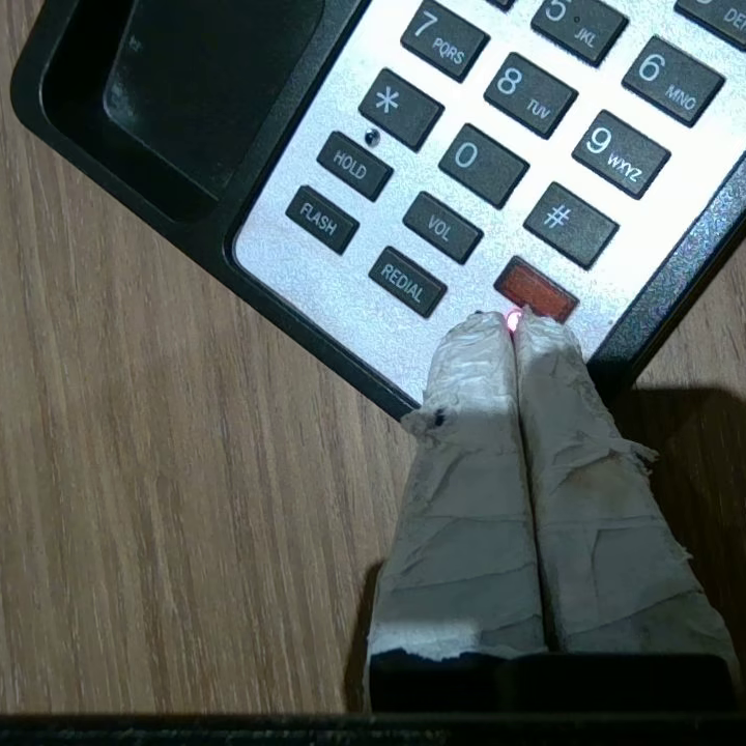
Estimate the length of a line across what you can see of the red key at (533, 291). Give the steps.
True size ~ 1.5 cm
Edges: (503, 271), (568, 316)
Size in the image = sqrt((568 - 503)**2 + (316 - 271)**2) = 79 px
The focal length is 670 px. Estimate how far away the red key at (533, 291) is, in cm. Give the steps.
Distance from the camera = focal length * true size / size in the image = 670 * 1.5 / 79 = 12.7 cm
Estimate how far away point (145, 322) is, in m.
0.181
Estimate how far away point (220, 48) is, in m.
0.143
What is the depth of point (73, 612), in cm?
18.3
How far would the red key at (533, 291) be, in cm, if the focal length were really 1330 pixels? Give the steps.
Distance from the camera = focal length * true size / size in the image = 1330 * 1.5 / 79 = 25.3 cm
